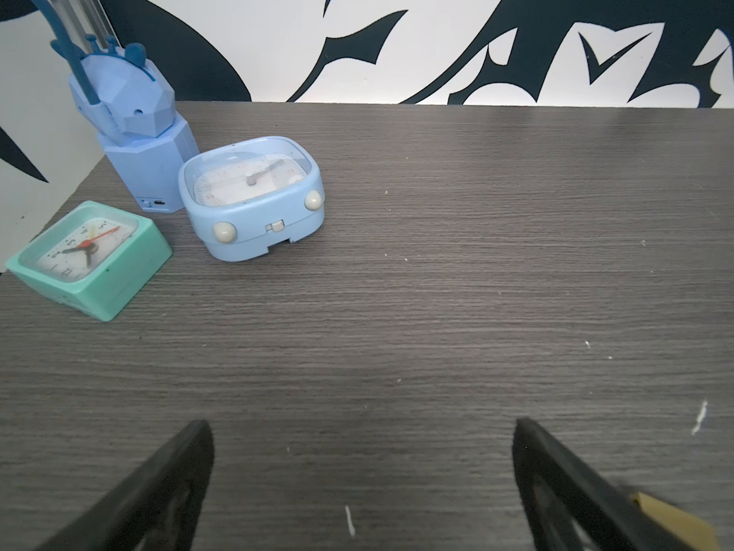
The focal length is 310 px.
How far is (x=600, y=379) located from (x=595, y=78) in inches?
15.68

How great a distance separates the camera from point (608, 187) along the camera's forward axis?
0.943 ft

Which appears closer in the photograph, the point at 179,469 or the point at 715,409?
the point at 179,469

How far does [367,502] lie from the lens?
0.14 metres

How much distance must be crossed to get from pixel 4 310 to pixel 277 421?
194mm

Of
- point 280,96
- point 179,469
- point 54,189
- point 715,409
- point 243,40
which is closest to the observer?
point 179,469

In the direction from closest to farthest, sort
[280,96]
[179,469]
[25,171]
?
1. [179,469]
2. [25,171]
3. [280,96]

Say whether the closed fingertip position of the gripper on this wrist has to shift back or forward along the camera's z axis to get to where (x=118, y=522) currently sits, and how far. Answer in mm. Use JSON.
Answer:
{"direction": "back", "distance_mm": 33}

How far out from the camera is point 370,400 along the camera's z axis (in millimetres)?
169

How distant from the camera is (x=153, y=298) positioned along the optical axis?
0.656ft

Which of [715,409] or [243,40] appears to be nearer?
[715,409]

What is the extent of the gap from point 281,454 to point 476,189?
24.5cm

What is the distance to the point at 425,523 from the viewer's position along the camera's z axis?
13.9 cm

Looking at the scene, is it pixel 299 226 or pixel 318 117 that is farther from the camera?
pixel 318 117

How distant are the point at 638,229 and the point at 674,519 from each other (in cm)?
20.0

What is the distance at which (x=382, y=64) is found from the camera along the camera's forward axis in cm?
37.7

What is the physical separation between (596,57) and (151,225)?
0.51m

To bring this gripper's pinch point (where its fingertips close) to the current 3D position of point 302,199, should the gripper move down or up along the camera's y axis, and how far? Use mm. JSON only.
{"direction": "up", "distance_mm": 94}

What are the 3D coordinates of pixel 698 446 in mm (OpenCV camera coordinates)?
(166, 80, 161)

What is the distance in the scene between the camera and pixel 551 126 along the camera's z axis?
354 mm

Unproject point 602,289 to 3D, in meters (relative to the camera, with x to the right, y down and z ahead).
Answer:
(0.162, 0.009, 0.218)

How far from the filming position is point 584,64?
0.38 meters

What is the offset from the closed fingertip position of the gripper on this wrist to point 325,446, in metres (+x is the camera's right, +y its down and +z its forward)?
(-0.018, 0.032, 0.059)

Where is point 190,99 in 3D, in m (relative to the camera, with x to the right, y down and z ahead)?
(-0.237, -0.220, 0.398)

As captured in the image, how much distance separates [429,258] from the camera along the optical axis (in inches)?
9.02

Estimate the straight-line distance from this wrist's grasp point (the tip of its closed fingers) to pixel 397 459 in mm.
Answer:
70

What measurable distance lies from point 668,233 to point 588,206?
59 mm
